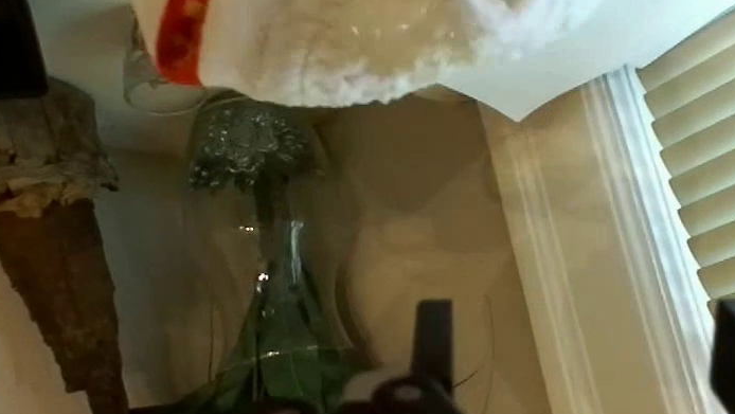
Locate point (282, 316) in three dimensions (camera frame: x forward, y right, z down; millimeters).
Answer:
(590, -63, 82)

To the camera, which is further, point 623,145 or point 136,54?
point 136,54

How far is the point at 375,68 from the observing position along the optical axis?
0.30 m

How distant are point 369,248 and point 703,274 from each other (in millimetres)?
290

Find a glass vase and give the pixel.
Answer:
(264,204)

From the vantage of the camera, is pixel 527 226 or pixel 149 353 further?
pixel 149 353

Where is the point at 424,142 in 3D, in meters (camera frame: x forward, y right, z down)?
(0.605, 0.045, -0.050)

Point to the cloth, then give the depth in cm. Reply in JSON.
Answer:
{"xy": [338, 2], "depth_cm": 29.3}

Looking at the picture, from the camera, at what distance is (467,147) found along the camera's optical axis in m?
0.57

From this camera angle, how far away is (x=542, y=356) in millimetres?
489

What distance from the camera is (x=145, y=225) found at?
68.4 centimetres

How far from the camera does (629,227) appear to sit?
1.496 ft

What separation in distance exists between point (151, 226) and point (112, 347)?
0.494 ft

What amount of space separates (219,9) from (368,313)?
389 millimetres

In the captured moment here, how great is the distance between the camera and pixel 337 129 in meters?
0.69

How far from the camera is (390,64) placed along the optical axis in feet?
0.97

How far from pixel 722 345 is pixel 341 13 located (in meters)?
0.19

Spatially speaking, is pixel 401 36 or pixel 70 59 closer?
pixel 401 36

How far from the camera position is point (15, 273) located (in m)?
0.56
